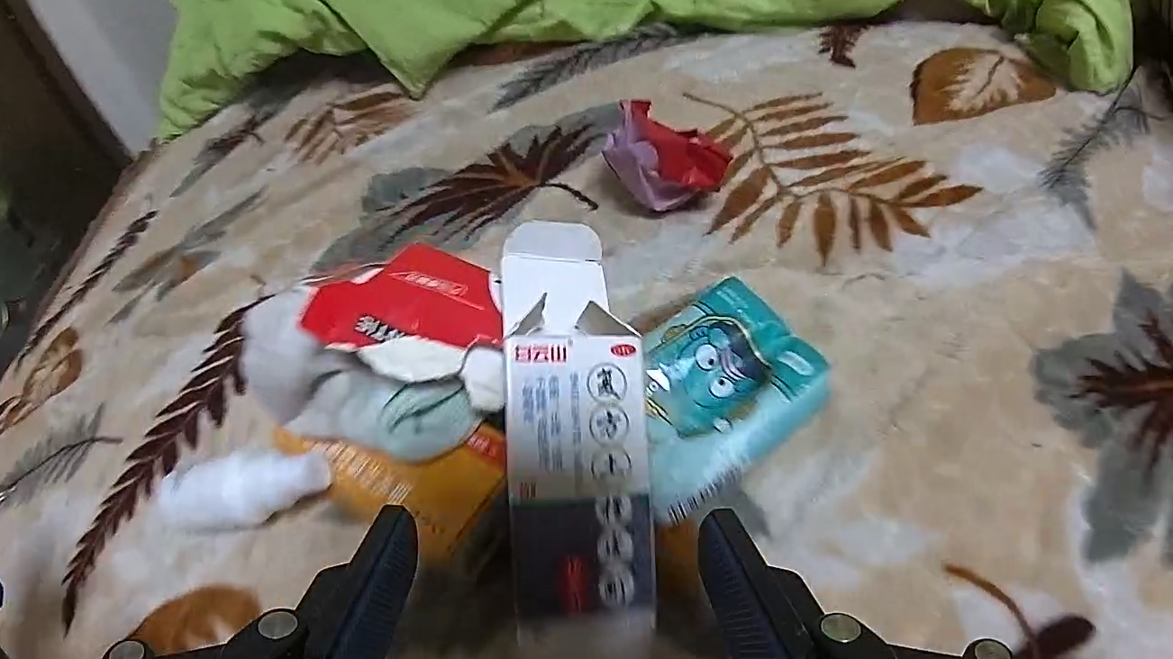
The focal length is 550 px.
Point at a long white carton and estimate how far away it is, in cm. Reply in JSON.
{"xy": [575, 467], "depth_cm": 11.9}
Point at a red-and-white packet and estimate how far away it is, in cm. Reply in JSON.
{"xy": [403, 307], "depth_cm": 16.6}
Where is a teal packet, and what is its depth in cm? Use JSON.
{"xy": [729, 395], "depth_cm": 16.7}
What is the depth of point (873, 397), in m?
0.17
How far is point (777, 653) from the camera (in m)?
0.07
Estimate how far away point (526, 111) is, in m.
0.33
